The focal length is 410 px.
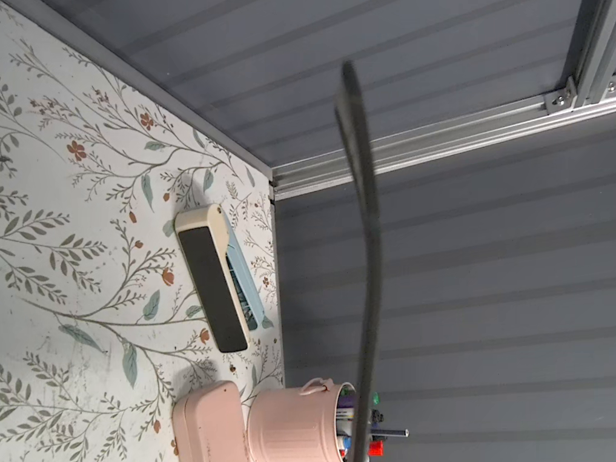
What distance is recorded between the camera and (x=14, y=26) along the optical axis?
33.1cm

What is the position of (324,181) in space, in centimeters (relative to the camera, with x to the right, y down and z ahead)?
(3.0, -7.2, 68.2)

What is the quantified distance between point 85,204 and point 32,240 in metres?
0.054

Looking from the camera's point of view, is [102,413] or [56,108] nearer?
[102,413]

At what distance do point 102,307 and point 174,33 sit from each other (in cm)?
24.9

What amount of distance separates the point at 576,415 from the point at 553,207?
252 millimetres

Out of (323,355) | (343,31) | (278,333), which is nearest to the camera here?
(343,31)

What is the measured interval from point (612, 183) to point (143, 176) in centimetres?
55.8

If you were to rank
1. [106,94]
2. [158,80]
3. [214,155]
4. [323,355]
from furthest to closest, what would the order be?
1. [323,355]
2. [214,155]
3. [158,80]
4. [106,94]

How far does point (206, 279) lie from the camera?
1.437ft

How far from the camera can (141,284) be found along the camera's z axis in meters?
0.383

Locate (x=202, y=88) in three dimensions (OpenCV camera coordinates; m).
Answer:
(-0.118, -0.150, 0.501)

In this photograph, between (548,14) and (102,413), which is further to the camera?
(548,14)

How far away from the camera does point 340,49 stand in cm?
45.0

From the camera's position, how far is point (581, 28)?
0.436m

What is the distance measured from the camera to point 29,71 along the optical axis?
0.334m

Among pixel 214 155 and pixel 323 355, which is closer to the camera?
pixel 214 155

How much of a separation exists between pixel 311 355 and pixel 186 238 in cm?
29.7

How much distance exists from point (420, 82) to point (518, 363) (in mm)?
359

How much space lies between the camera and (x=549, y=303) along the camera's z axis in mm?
504

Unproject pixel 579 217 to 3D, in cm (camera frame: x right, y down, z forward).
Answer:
(35.9, -1.6, 51.3)

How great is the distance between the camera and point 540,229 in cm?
53.0

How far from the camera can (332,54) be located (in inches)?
18.00
